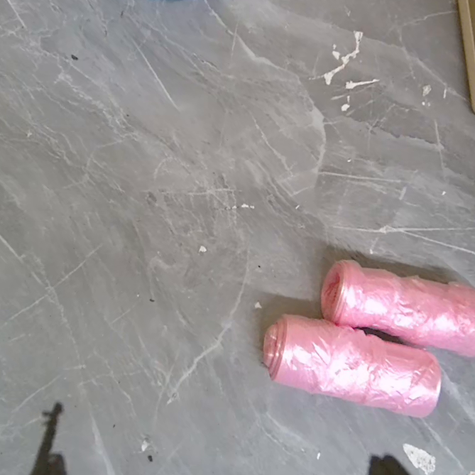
**Can you estimate how long the pink roll at <329, 360> is?
1. 182 mm 2. 58 mm 3. 103 mm**
3

**Where along the depth axis is the pink roll at <329, 360>, counting from the camera?
1. 272 mm 2. 498 mm 3. 149 mm 4. 912 mm**
1

